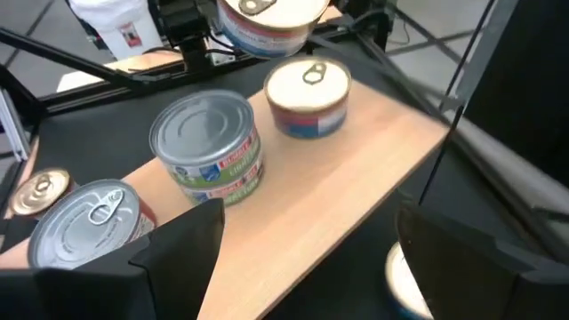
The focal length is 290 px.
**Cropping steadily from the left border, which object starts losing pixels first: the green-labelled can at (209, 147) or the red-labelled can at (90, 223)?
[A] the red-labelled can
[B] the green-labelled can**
A

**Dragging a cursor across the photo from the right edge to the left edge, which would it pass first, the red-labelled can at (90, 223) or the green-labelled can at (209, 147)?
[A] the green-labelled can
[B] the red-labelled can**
A

